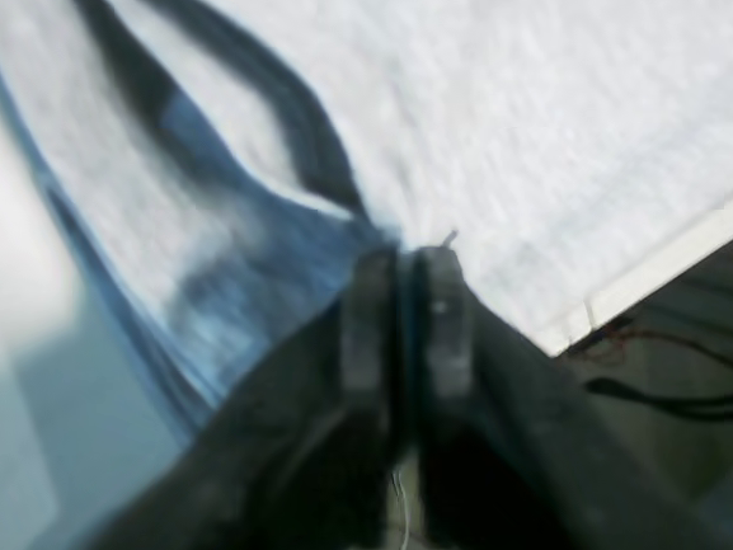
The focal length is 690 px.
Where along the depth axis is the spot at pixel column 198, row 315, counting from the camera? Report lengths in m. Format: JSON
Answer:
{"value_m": 0.135}
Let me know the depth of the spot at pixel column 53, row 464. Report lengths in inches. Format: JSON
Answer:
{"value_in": 5.3}
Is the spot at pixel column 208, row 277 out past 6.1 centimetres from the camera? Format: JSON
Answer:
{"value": true}
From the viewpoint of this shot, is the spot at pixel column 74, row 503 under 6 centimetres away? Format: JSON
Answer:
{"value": false}
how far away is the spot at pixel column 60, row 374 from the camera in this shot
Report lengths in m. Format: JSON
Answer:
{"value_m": 0.132}
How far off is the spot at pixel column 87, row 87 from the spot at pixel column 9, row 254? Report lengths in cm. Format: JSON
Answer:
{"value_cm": 3.2}
